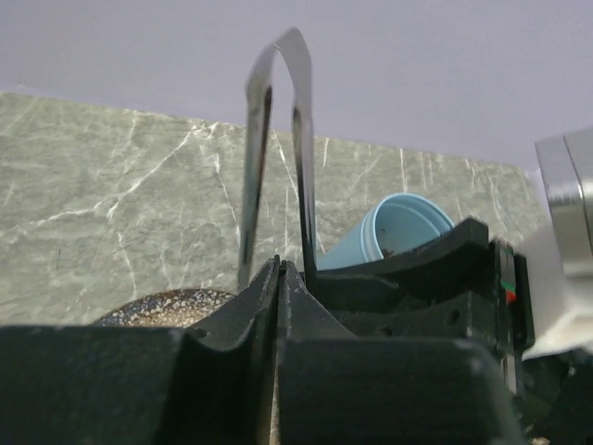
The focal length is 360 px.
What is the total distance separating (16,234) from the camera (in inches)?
13.68

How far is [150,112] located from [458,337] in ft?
1.530

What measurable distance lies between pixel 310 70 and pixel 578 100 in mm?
488

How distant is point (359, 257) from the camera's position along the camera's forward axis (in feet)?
1.078

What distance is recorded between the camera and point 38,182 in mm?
379

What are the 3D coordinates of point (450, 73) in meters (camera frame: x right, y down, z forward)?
(0.224, -0.217, 0.517)

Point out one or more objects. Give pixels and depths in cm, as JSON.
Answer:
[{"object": "blue cup", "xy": [404, 227], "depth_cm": 39.8}]

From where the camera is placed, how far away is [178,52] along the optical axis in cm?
42.1

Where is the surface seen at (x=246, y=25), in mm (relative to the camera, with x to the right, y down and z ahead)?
(-55, -226, 408)

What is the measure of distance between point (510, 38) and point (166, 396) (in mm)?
598

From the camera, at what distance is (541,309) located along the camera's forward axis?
139 mm

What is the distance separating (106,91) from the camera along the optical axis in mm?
444

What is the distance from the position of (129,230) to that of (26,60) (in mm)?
220

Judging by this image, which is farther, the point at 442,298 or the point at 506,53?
the point at 506,53

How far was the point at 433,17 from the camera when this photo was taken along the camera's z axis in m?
0.433

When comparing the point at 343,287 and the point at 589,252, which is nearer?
the point at 589,252

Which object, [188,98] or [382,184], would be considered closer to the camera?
[188,98]

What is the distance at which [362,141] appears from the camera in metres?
0.613
